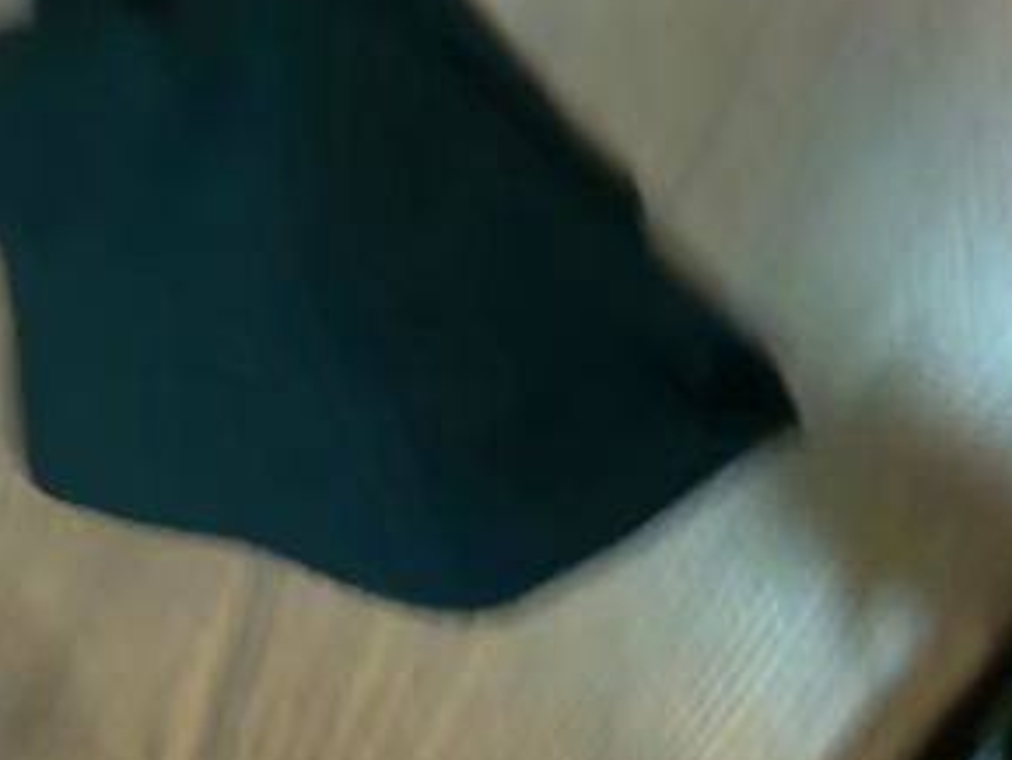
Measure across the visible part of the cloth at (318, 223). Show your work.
Physical span ≈ 17.2 cm
Edge pixels: (32, 476), (507, 57)
Apparent span = √((507 - 32)² + (476 - 57)²) = 633 px
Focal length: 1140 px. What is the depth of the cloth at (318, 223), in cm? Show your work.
Distance = focal length · physical span / apparent span = 1140 · 17.2 / 633 = 31.0 cm
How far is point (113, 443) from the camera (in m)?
0.314
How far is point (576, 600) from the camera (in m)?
0.325
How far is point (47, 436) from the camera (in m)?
0.314
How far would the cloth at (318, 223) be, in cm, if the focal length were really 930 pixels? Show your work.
Distance = focal length · physical span / apparent span = 930 · 17.2 / 633 = 25.3 cm
